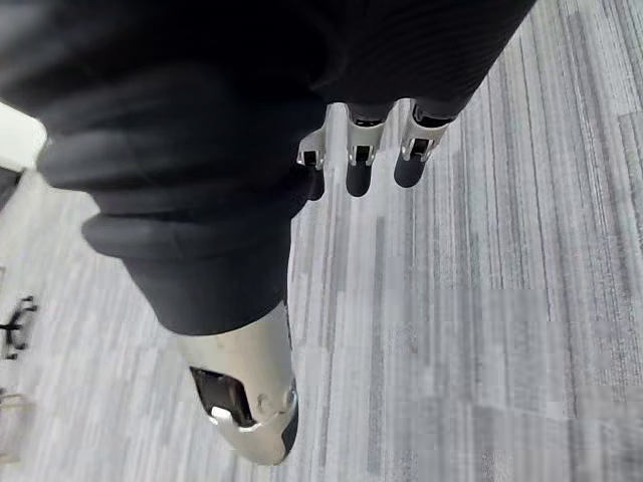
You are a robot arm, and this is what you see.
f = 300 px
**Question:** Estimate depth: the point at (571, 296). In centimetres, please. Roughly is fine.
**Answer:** Close to 49 centimeters.

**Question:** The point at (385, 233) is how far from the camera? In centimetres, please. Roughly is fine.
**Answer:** The depth is 72 centimeters.

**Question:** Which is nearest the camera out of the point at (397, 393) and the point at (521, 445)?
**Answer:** The point at (521, 445) is closer.

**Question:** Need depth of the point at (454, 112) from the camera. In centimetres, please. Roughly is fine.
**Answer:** About 10 centimeters.

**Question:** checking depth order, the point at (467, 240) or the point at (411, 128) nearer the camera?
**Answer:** The point at (411, 128), it seems.

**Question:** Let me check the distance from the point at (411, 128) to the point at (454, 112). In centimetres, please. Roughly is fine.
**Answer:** Around 3 centimeters, point to point.

